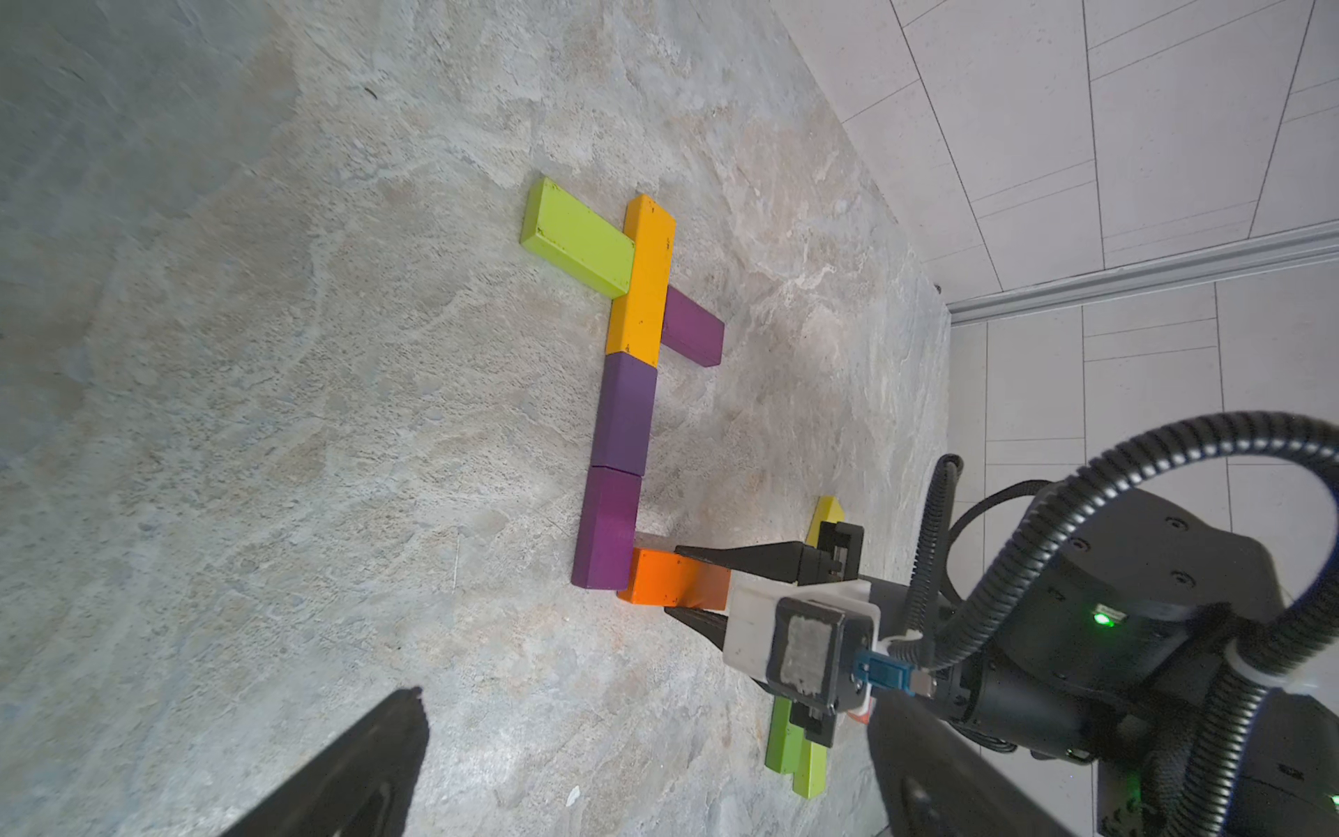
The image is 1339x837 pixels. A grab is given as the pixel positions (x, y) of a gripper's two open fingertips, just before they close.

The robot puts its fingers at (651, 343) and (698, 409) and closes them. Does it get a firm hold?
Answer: No

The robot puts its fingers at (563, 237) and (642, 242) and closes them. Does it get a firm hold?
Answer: No

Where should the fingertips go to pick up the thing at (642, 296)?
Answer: [[584, 391], [660, 380]]

